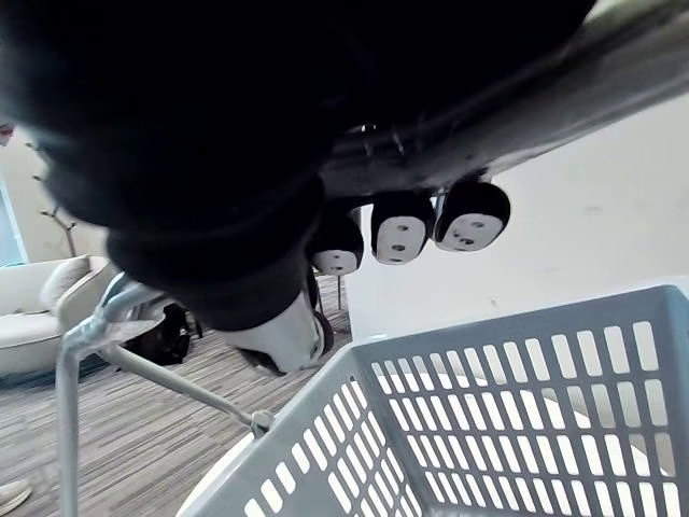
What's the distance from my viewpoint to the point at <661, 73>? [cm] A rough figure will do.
Approx. 6 cm
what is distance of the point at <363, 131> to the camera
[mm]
Approx. 75 mm
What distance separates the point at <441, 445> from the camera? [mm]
Approx. 302 mm
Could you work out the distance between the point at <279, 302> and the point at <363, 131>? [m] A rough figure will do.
Approx. 0.04 m
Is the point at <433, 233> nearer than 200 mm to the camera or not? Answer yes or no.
Yes
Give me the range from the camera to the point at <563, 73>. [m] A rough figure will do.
Approx. 0.06 m
